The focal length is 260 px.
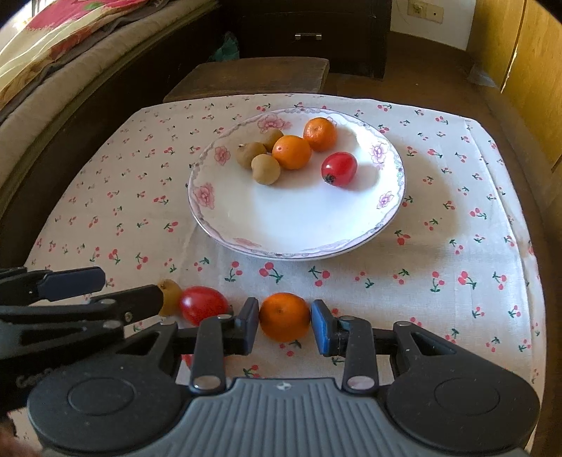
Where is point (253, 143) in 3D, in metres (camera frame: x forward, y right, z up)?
(0.237, -0.029, 0.096)

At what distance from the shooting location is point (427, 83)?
0.780 meters

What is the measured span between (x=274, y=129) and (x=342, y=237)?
0.133 metres

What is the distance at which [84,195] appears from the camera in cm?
27.3

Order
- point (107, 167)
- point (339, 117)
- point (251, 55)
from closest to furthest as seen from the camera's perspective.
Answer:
point (339, 117) → point (107, 167) → point (251, 55)

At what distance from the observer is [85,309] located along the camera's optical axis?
0.089 meters

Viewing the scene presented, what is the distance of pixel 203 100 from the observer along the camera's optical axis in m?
0.355

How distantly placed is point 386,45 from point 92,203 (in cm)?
95.0

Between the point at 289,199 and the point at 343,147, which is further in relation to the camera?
the point at 343,147

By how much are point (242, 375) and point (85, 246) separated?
0.728 feet

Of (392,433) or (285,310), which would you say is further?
(285,310)

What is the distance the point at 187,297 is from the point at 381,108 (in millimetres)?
312

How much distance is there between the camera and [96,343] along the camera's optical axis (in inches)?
2.77

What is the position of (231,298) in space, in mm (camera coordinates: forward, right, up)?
(194, -40, -41)

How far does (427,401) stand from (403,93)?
3.219 ft

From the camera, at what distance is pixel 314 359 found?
16.6 centimetres

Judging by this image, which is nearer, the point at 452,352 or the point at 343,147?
the point at 452,352

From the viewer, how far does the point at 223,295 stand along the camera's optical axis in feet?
0.588

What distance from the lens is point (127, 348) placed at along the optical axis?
0.239 ft

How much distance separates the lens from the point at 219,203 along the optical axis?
0.223 m

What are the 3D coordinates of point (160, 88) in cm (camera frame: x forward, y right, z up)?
(48.9, -29.0, 36.7)

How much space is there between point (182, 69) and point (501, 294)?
778 millimetres

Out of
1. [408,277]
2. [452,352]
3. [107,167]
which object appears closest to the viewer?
[452,352]
